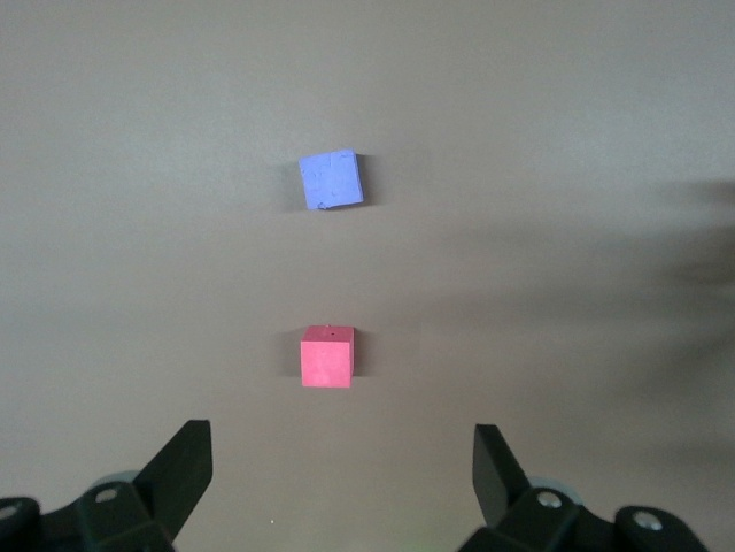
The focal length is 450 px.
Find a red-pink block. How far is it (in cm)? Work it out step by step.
Position in the image: (327, 345)
Edge pixels: (327, 326), (327, 386)
Size in the image = 386 - 326 = 60 px
True size: about 7.7 cm
Distance from the camera = focal length * true size / size in the image = 450 * 7.7 / 60 = 57.8 cm
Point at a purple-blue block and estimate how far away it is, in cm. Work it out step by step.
Position in the image: (330, 175)
Edge pixels: (304, 184), (358, 175)
Size in the image = sqrt((358 - 304)^2 + (184 - 175)^2) = 55 px
True size: about 6.1 cm
Distance from the camera = focal length * true size / size in the image = 450 * 6.1 / 55 = 49.9 cm
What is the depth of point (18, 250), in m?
0.58
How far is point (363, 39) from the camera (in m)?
0.52
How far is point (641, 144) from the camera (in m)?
0.53
